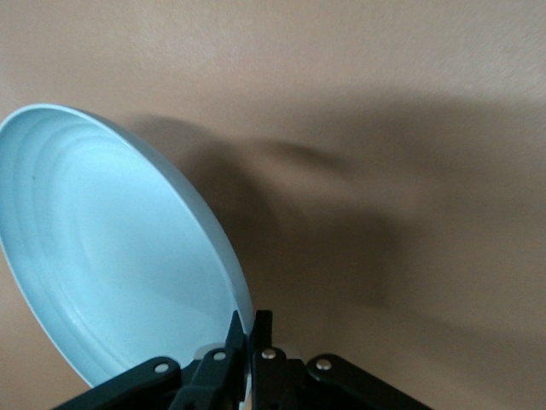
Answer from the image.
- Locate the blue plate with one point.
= x=119, y=256
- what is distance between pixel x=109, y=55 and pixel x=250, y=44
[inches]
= 4.8
